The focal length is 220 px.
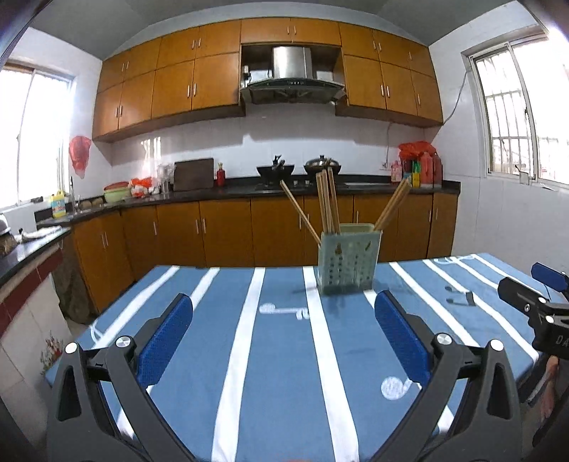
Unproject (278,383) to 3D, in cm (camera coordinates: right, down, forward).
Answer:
(-0.7, 20.7, 24.6)

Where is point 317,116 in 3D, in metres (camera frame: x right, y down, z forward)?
(0.337, -1.143, 1.963)

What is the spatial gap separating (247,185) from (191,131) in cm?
83.6

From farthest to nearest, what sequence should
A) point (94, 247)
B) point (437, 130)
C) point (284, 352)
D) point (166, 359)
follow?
point (437, 130), point (94, 247), point (284, 352), point (166, 359)

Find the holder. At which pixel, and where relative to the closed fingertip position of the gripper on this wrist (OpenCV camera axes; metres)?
(350, 262), offset (0.144, 0.033, 0.322)

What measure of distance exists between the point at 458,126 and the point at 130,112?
3164mm

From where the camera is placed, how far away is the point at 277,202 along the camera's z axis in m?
1.572

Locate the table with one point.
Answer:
[281,355]

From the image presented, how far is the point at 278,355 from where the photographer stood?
0.986 feet

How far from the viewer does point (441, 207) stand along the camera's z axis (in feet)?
5.426

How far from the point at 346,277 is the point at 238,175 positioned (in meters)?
1.811

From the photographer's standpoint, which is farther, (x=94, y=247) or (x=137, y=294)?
(x=94, y=247)

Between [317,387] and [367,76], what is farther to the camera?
[367,76]

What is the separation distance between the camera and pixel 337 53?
1565 millimetres

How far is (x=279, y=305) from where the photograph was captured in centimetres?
44.1

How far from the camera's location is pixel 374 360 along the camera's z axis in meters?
0.270

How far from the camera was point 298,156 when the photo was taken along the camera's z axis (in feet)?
6.722

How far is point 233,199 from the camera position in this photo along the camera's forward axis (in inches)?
60.78

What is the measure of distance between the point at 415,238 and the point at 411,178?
67.6 centimetres
